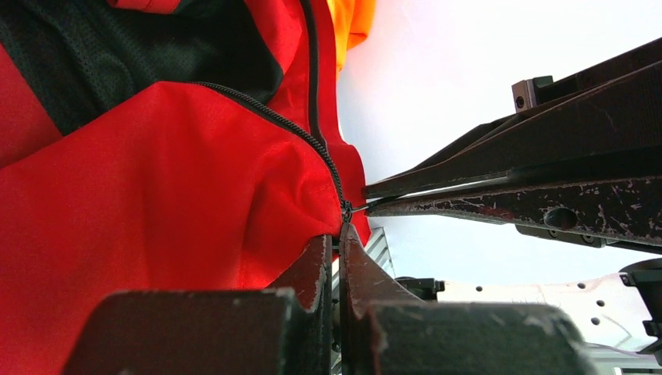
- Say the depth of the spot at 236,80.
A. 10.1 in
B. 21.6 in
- A
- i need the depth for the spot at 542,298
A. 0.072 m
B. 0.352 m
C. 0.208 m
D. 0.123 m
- B
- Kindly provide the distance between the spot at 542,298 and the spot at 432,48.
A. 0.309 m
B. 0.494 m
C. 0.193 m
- B
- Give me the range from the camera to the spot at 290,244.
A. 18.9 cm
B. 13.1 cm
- B
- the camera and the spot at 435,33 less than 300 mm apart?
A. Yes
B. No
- B
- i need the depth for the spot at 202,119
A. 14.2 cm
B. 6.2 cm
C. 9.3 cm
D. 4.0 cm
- A
